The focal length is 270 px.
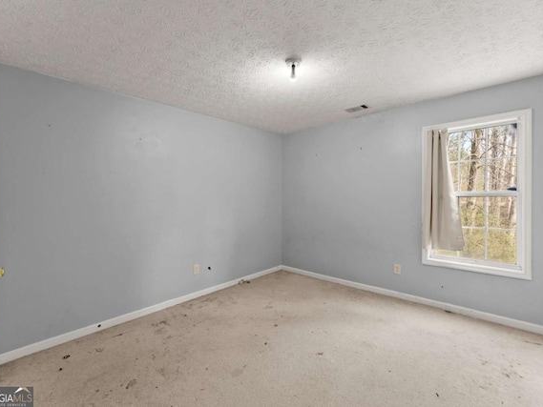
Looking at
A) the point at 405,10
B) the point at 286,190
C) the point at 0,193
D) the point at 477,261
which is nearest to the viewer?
the point at 405,10

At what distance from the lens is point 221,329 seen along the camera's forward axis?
2631 mm

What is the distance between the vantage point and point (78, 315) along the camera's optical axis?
2.55 meters

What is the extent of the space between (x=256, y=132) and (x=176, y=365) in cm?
328

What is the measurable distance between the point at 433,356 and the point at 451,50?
2.39 metres

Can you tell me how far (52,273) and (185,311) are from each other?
4.28ft

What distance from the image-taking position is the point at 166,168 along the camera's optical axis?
321cm

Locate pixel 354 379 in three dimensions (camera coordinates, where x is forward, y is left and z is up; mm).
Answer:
(1880, -586, -1244)

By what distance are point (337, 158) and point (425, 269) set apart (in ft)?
6.11

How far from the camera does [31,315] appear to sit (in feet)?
7.57

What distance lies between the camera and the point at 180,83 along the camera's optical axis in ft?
8.63

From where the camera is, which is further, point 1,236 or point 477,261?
point 477,261

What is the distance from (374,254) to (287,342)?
71.5 inches

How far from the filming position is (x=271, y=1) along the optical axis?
5.05 feet

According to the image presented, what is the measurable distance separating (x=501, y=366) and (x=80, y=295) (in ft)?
11.8

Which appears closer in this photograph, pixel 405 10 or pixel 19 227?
pixel 405 10

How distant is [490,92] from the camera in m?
2.68

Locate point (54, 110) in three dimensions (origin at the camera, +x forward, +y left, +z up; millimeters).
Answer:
(2443, 1929, 833)

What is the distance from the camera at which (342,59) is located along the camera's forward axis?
7.05 feet

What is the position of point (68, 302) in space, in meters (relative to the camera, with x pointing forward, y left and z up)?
(2.50, 1.86, -0.91)

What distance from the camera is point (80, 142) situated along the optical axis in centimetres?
258

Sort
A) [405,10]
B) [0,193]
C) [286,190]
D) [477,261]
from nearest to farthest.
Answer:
[405,10] < [0,193] < [477,261] < [286,190]

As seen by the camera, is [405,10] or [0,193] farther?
[0,193]
